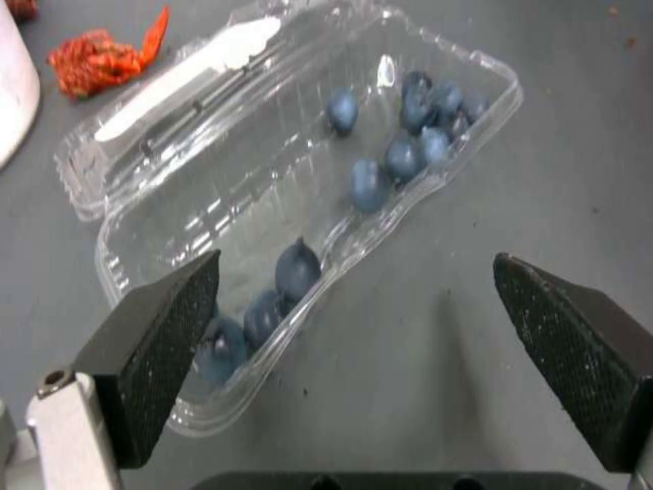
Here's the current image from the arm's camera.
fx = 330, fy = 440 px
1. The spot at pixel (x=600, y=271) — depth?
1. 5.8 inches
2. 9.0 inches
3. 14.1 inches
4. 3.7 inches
1
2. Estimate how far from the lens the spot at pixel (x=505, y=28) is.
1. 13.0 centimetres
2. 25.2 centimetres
2
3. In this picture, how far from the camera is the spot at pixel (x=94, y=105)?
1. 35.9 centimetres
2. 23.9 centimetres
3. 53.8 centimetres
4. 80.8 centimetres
2
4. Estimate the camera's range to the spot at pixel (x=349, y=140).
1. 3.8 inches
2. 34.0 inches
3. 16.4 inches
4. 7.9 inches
4
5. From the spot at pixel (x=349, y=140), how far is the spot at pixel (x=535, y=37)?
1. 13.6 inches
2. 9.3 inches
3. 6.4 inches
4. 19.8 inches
3
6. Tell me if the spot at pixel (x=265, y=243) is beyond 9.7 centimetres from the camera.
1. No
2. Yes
2
